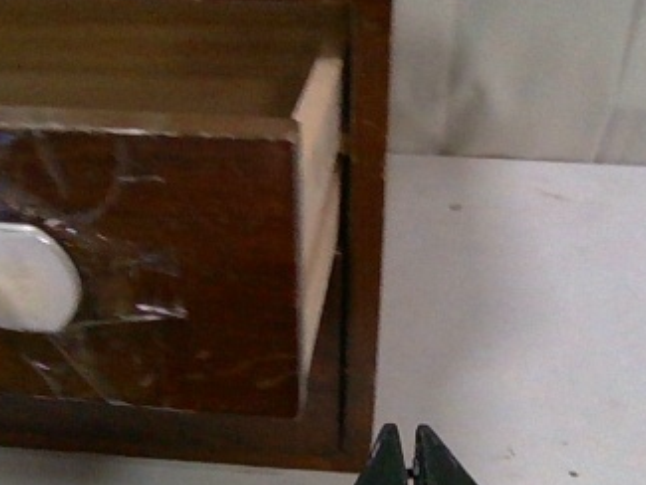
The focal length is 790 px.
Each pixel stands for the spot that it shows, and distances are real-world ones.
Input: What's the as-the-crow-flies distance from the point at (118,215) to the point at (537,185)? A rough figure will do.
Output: about 47 cm
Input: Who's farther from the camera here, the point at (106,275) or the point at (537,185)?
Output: the point at (537,185)
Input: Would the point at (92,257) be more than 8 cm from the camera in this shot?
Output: yes
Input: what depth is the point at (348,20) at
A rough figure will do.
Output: about 26 cm
